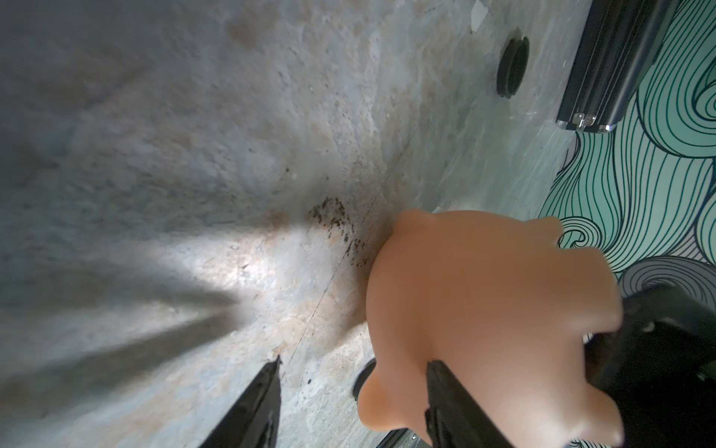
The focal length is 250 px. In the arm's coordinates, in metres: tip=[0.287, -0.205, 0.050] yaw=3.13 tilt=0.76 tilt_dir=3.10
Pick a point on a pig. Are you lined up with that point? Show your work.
Pig: pixel (484, 310)
Going straight down, the gripper lands at: (294, 309)
Error right in the image ≈ 0.049 m
Error up in the image ≈ 0.014 m
Image right, in the arm's axes = (cos(yaw), sin(yaw)) = (cos(3.13), sin(3.13)) = (-1.000, 0.012)
Image up, in the arm's axes = (-sin(yaw), cos(yaw)) = (-0.012, -1.000)
Move = error right · image right + error up · image up = 0.049 · (-1.000, 0.012) + 0.014 · (-0.012, -1.000) = (-0.049, -0.013) m
New position = tip + move = (0.287, -0.205) + (-0.049, -0.013) = (0.238, -0.218) m
Length of the move = √((-0.049)² + (-0.013)²) = 0.051 m
Lined up (within 0.02 m)? 0.051 ≥ 0.02, so no
